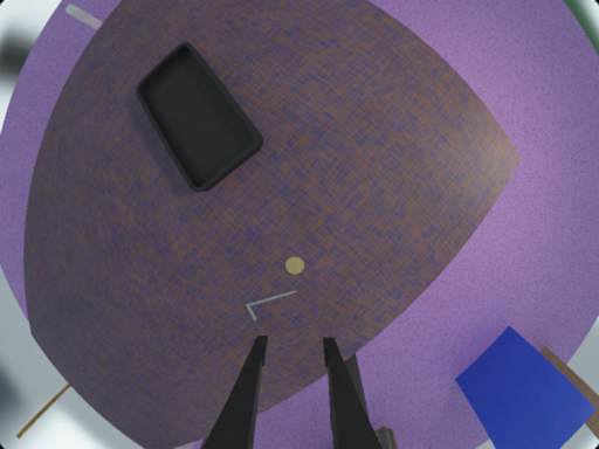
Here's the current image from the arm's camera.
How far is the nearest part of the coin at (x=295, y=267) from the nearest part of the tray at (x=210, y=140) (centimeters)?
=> 14.3
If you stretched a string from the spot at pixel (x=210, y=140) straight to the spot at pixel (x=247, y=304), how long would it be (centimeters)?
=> 24.6
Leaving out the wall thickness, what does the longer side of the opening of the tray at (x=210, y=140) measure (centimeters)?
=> 21.4
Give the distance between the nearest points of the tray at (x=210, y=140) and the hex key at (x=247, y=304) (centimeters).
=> 17.7
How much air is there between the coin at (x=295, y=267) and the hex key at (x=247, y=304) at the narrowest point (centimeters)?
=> 2.4
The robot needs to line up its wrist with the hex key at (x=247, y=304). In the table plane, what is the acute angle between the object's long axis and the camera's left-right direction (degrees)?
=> 22
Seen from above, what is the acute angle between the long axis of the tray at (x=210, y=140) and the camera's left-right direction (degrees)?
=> 55
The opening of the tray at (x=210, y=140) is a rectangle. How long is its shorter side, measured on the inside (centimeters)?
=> 10.4
